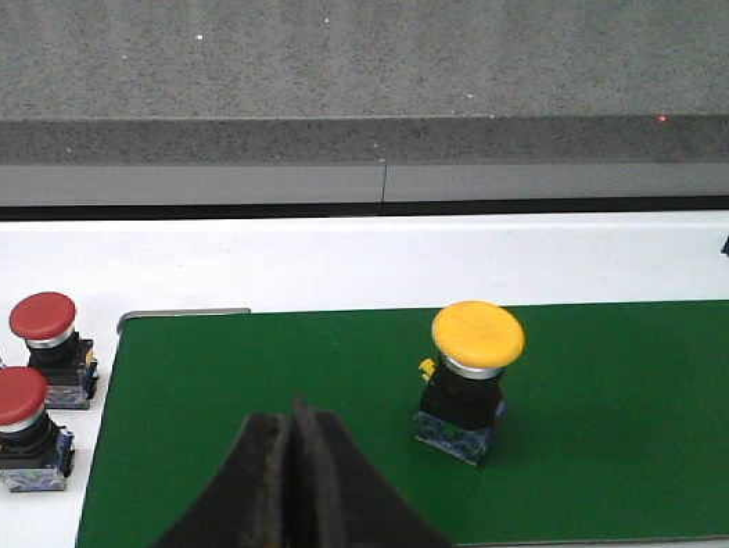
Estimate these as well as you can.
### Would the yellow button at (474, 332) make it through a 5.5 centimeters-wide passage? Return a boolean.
true

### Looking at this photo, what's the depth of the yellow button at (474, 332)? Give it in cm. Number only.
29.8

